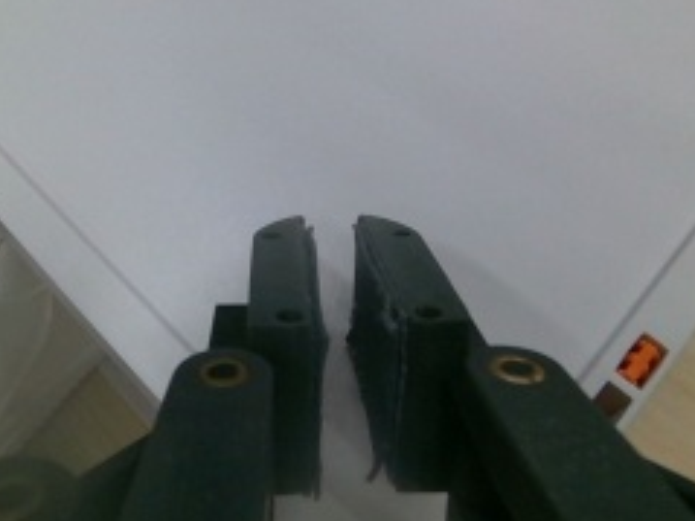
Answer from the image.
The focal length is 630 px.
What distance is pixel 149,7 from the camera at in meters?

0.152

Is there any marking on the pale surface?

Yes, thin straight lines run across it near its left and right edges.

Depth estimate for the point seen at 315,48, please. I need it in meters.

0.144

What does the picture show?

A dark two-fingered gripper is held over a plain, pale surface, with wooden flooring or a similar tan surface visible at the lower corners.

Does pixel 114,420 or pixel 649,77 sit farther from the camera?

pixel 114,420

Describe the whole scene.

Two dark gripper fingers reach up from the bottom of the view over a large, pale, empty surface, with a small gap between them. A small orange piece and a brown patch sit near the surface's edge at the lower right. Tan areas show at both lower corners, with something whitish and translucent on the left.

